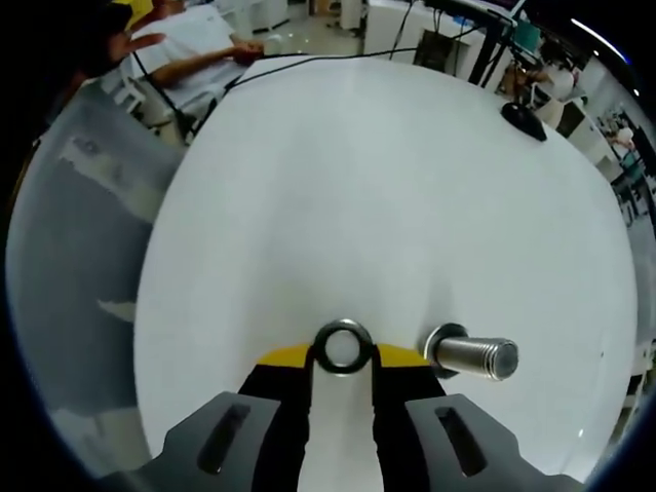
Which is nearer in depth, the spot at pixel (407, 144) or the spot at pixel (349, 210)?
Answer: the spot at pixel (349, 210)
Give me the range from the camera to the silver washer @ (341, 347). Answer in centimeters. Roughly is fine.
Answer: around 12 cm
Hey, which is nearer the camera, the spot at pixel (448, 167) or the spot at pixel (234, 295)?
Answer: the spot at pixel (234, 295)
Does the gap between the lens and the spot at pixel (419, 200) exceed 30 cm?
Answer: no
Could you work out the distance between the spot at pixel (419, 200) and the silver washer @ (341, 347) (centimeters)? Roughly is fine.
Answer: around 12 cm
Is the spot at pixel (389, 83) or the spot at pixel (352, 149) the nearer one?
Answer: the spot at pixel (352, 149)
